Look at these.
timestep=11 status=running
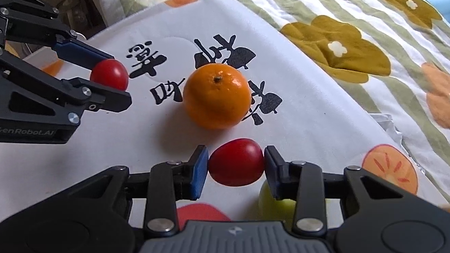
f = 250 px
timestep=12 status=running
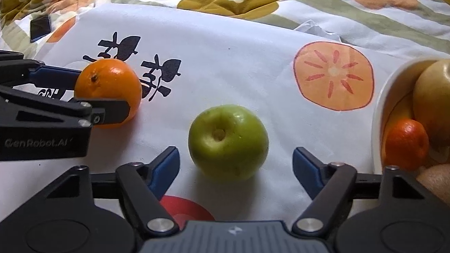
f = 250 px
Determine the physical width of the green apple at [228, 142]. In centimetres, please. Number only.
5.1
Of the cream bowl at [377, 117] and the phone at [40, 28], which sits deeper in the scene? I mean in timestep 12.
phone
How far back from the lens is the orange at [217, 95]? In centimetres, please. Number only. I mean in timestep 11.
20.7
